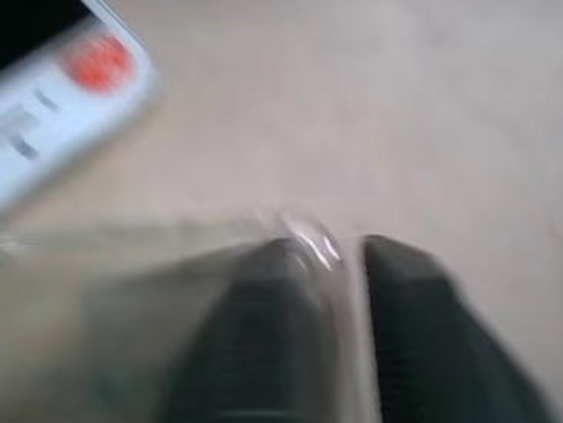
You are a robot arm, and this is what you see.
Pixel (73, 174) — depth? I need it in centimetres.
The depth is 9.9 centimetres.

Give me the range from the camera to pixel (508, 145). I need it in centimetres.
It's 12.3 centimetres away.

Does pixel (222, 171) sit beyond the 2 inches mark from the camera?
yes

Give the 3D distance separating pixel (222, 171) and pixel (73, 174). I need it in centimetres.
Just about 2.5 centimetres.

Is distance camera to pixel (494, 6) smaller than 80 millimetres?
no

